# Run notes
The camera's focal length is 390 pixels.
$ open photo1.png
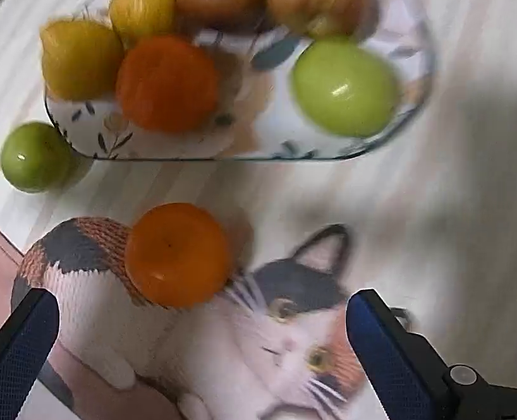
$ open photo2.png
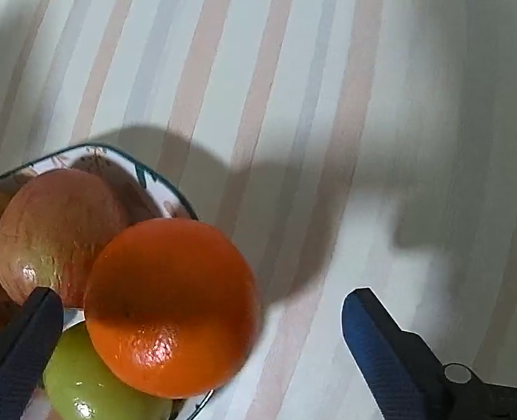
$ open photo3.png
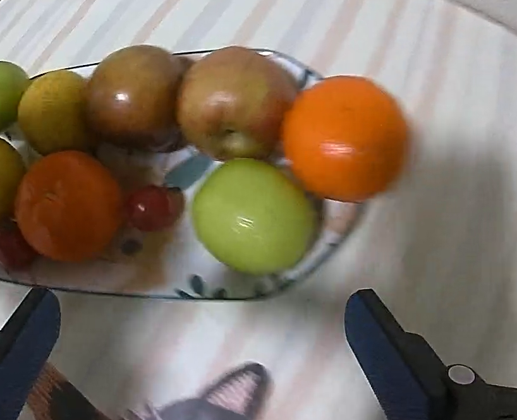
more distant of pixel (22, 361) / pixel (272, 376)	pixel (272, 376)
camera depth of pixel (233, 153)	0.212 m
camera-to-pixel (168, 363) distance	0.214 m
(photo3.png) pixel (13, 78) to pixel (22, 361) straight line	0.214 m
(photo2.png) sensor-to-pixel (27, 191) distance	0.147 m
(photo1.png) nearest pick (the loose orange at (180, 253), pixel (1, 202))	the loose orange at (180, 253)
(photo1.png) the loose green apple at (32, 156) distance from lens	0.238 m
